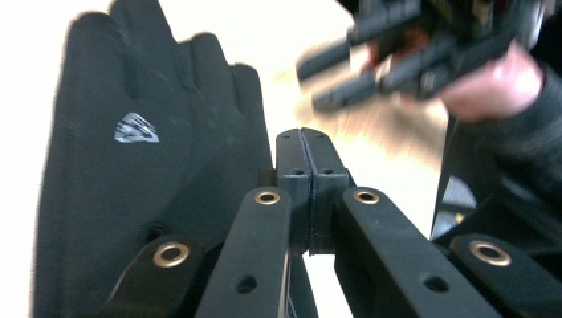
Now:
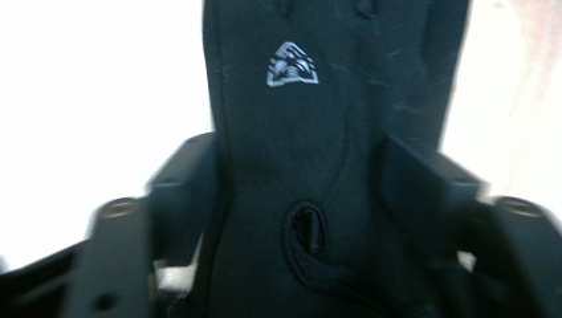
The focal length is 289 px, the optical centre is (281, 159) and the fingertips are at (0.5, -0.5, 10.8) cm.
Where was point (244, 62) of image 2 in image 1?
[94, 123]
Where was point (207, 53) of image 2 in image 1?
[58, 114]
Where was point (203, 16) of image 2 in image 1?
[58, 88]
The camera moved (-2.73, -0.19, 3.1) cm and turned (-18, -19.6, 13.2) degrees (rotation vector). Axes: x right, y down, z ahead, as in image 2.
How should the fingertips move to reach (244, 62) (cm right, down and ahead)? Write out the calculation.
Same point in image 1: (94, 123)
Lens distortion: small
With the camera's turn undone = (94, 123) rotated by (18, 19.6, -13.2) degrees = (193, 68)
Parallax in x = 193 - 244 = -51 px
Pixels from centre = 193 - 281 = -88 px
Depth = (focal length * move right - pixels from centre * move ahead) / parallax = (289 * (-2.73) - (-88) * 3.1) / (-51) = (-788.97 - (-272.8)) / (-51) = -516.17 / (-51) = 10.1 cm
Right of the camera = (x - centre x) * depth / focal length = (244 - 281) * 10.1 / 289 = -1.3 cm
Down from the camera = (y - centre y) * depth / focal length = (62 - 159) * 10.1 / 289 = -3.4 cm
Offset = (right, down, depth) - fingertips = (-1.3, -3.4, 10.1) - (0.5, -0.5, 10.8) = (-1.8, -2.9, -0.7) cm
Between the fingers? no
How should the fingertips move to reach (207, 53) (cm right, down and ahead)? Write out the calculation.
Same point in image 1: (58, 114)
Lens distortion: small
With the camera's turn undone = (58, 114) rotated by (18, 19.6, -13.2) degrees = (164, 69)
Parallax in x = 164 - 207 = -43 px
Pixels from centre = 164 - 281 = -117 px
Depth = (focal length * move right - pixels from centre * move ahead) / parallax = (289 * (-2.73) - (-117) * 3.1) / (-43) = (-788.97 - (-362.7)) / (-43) = -426.27 / (-43) = 9.9 cm
Right of the camera = (x - centre x) * depth / focal length = (207 - 281) * 9.9 / 289 = -2.5 cm
Down from the camera = (y - centre y) * depth / focal length = (53 - 159) * 9.9 / 289 = -3.6 cm
Offset = (right, down, depth) - fingertips = (-2.5, -3.6, 9.9) - (0.5, -0.5, 10.8) = (-3.0, -3.1, -0.9) cm
Between the fingers? no
